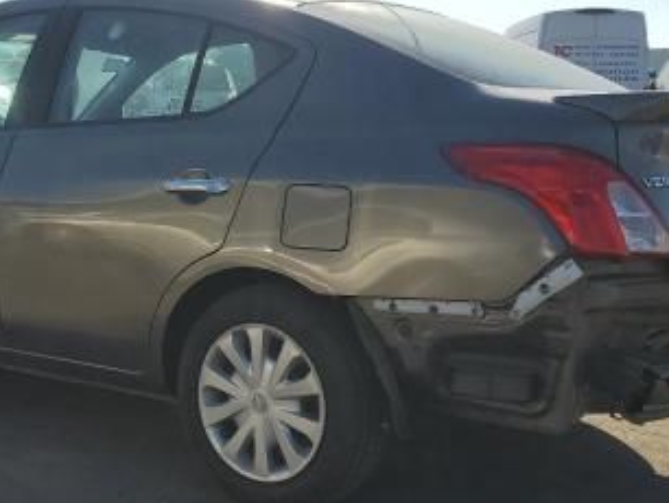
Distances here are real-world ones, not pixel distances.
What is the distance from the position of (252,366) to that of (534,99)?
118cm

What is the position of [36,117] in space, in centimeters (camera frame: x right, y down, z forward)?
(-112, -51, 434)

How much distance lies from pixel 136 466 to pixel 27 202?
1.04 meters

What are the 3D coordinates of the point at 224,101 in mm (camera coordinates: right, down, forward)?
(-364, -493, 3874)

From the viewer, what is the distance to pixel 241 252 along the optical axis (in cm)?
370

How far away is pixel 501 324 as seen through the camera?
335 cm

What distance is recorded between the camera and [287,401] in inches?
144

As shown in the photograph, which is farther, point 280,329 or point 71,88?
point 71,88

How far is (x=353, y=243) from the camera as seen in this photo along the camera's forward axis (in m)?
3.52

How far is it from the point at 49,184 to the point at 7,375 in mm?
1596

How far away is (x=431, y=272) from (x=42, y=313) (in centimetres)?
158

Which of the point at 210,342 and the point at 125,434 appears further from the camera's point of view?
the point at 125,434

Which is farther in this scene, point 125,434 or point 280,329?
point 125,434

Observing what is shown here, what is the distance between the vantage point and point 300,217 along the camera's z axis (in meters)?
3.61

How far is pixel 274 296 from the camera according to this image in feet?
12.1

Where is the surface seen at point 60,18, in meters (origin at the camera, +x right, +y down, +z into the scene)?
(-1.03, -0.88, 4.39)

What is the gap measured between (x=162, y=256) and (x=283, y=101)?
65 centimetres

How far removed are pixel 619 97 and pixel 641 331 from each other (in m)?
0.67

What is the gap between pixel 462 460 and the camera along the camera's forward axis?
4397 millimetres

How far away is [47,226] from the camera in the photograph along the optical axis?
417 centimetres

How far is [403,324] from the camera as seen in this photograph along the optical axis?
137 inches
